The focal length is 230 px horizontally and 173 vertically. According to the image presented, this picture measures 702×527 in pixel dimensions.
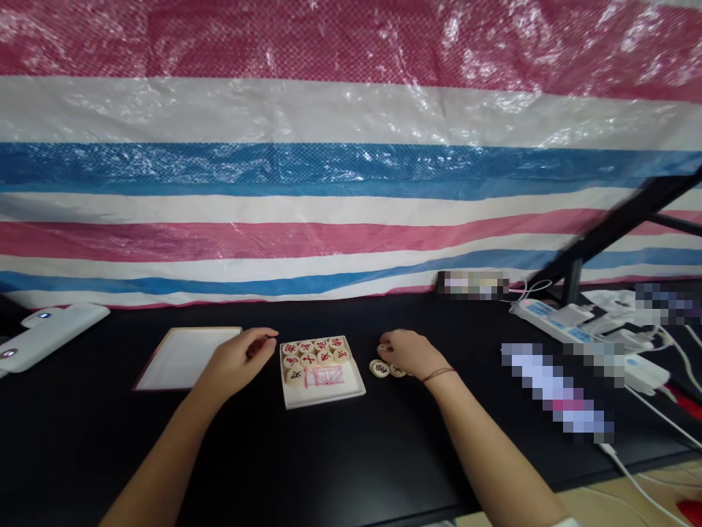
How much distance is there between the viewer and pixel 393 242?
393mm

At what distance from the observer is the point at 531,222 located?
1.608ft

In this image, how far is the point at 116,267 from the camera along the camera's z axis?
306 millimetres

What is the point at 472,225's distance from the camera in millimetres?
419

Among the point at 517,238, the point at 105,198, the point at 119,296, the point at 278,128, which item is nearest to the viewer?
the point at 278,128

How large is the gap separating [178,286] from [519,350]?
31.48 inches

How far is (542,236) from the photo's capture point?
536 mm

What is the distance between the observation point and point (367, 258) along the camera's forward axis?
1.350 feet

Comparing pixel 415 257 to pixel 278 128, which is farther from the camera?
pixel 415 257

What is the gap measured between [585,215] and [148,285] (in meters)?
0.84

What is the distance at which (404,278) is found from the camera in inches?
22.56

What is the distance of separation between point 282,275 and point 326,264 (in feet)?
0.26

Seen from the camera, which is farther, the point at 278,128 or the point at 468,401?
the point at 468,401

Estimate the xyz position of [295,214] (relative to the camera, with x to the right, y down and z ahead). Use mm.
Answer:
(-78, -92, 318)

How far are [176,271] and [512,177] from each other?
50.3cm

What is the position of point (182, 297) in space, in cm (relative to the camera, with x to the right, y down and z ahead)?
(-33.2, 8.9, 42.1)

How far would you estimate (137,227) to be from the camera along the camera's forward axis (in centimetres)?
29.0

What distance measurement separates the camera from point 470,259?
56.7 cm

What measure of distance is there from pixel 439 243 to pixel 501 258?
0.798ft

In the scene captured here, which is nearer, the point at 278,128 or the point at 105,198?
the point at 278,128

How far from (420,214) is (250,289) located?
324 millimetres

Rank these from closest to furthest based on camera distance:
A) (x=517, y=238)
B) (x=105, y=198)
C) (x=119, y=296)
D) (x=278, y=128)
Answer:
(x=278, y=128), (x=105, y=198), (x=119, y=296), (x=517, y=238)

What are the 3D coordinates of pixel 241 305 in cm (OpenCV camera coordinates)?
(-27.4, 14.0, 55.0)
